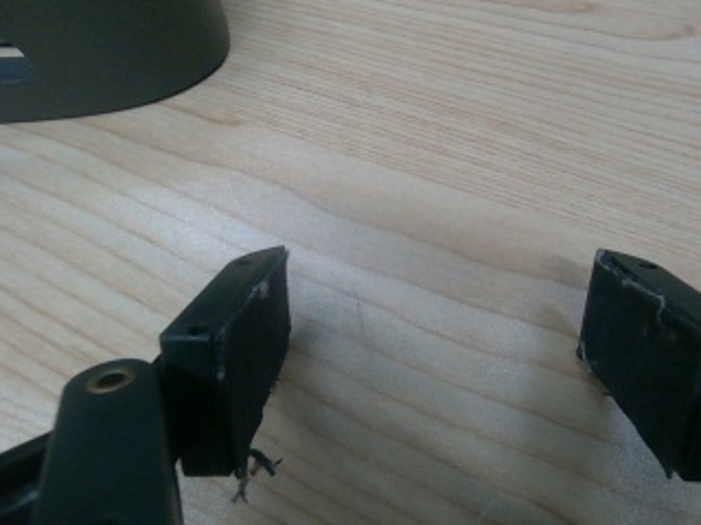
Question: Which is closest to the camera between point <182, 232> and point <410, 453>?
Answer: Point <410, 453>.

Question: i need the depth for point <323, 484>
A rough figure will do.
Answer: About 4 in.

Question: What depth does the camera see point <193, 235> at? A rough figure will do.
Answer: About 6 in.

Question: How far back from the lens is point <472, 49>? A rough figure will do.
Answer: About 7 in.

Question: What's the depth to point <627, 25>? A rough figure will do.
Answer: About 7 in.

Question: i need the depth for point <596, 53>
A rough figure will do.
Answer: About 7 in.

Question: If I drew a straight line from point <323, 484> to point <596, 53>, how long would it be? A rough figure will do.
Answer: About 7 in.

